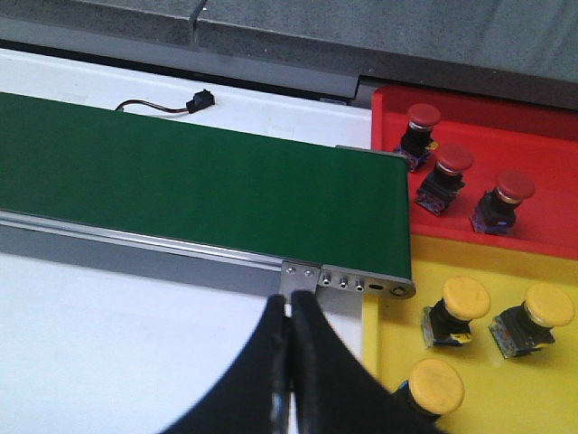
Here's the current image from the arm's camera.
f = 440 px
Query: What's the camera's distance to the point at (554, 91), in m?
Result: 0.558 m.
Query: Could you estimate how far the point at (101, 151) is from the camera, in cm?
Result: 43.9 cm.
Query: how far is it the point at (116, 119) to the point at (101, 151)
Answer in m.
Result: 0.048 m.
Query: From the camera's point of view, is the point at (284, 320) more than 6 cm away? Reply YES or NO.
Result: YES.
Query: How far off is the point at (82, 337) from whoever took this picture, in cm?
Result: 39.2 cm.
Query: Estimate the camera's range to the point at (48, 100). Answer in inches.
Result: 18.9 in.
